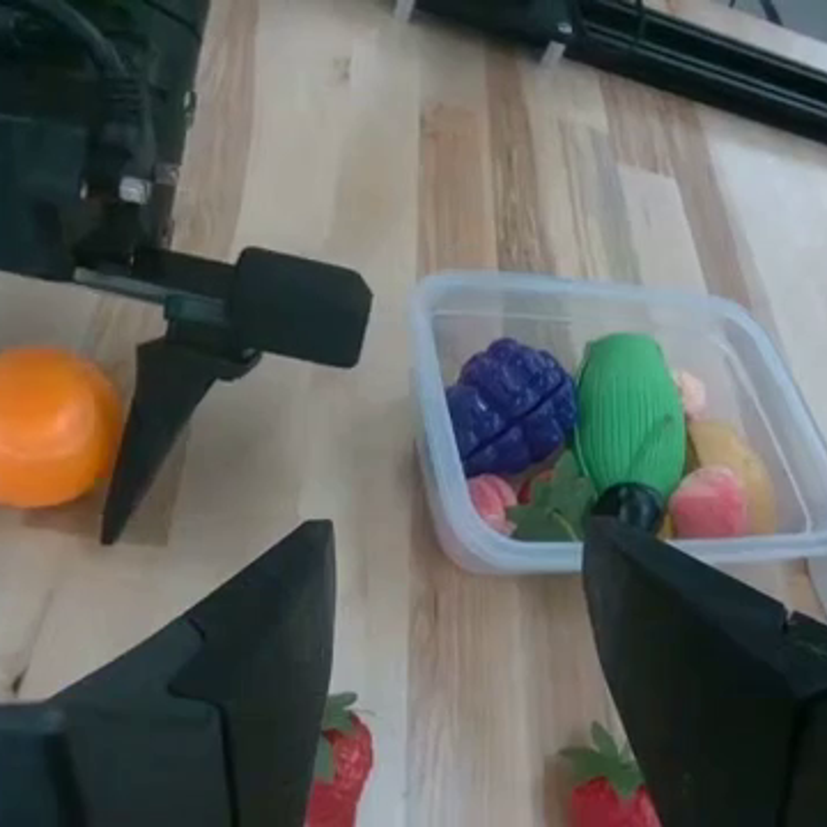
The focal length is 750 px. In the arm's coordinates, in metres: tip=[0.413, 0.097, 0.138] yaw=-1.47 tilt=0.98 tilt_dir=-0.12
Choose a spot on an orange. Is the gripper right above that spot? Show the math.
Orange: at (33, 410)
Going straight down, the gripper lands at: (271, 738)
Offset right in the image ≈ -0.086 m
Offset up in the image ≈ 0.077 m
Image right, in the arm's axes = (cos(yaw), sin(yaw)) = (cos(-1.47), sin(-1.47)) = (0.101, -0.995)
Image up, in the arm's axes = (-sin(yaw), cos(yaw)) = (0.995, 0.101)
Move = offset right × image right + offset up × image up = -0.086 × (0.101, -0.995) + 0.077 × (0.995, 0.101) = (0.068, 0.093) m
Goal = tip + move = (0.413, 0.097) + (0.068, 0.093) = (0.481, 0.190) m
Length of the move = √(0.068² + 0.093²) = 0.115 m
Lined up (within 0.02 m)? 0.115 ≥ 0.02, so no
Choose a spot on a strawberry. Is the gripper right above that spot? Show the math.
Strawberry: at (345, 747)
Going straight down, the gripper lands at: (271, 738)
Offset right in the image ≈ 0.015 m
Offset up in the image ≈ -0.007 m
Image right, in the arm's axes = (cos(yaw), sin(yaw)) = (cos(-1.47), sin(-1.47)) = (0.101, -0.995)
Image up, in the arm's axes = (-sin(yaw), cos(yaw)) = (0.995, 0.101)
Move = offset right × image right + offset up × image up = 0.015 × (0.101, -0.995) + (-0.007) × (0.995, 0.101) = (-0.005, -0.016) m
Goal = tip + move = (0.413, 0.097) + (-0.005, -0.016) = (0.408, 0.081) m
Length of the move = √((-0.005)² + (-0.016)²) = 0.017 m
Lined up (within 0.02 m)? 0.017 < 0.02, so yes
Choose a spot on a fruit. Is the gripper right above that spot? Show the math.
Fruit: at (513, 393)
Going straight down, the gripper lands at: (271, 738)
Offset right in the image ≈ 0.072 m
Offset up in the image ≈ 0.117 m
Image right, in the arm's axes = (cos(yaw), sin(yaw)) = (cos(-1.47), sin(-1.47)) = (0.101, -0.995)
Image up, in the arm's axes = (-sin(yaw), cos(yaw)) = (0.995, 0.101)
Move = offset right × image right + offset up × image up = 0.072 × (0.101, -0.995) + 0.117 × (0.995, 0.101) = (0.124, -0.060) m
Goal = tip + move = (0.413, 0.097) + (0.124, -0.060) = (0.537, 0.037) m
Length of the move = √(0.124² + (-0.060)²) = 0.138 m
Lined up (within 0.02 m)? 0.138 ≥ 0.02, so no
